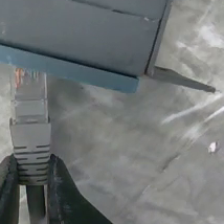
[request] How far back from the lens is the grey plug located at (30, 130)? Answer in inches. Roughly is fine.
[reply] About 5 inches.
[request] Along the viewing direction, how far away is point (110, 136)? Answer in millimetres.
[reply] About 163 millimetres.
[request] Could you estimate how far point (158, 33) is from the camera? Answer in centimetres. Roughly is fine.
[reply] About 11 centimetres.
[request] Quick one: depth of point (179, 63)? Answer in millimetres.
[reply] About 160 millimetres.
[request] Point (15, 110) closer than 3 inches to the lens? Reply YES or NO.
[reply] NO.
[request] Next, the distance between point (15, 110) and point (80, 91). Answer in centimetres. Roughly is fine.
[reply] About 3 centimetres.
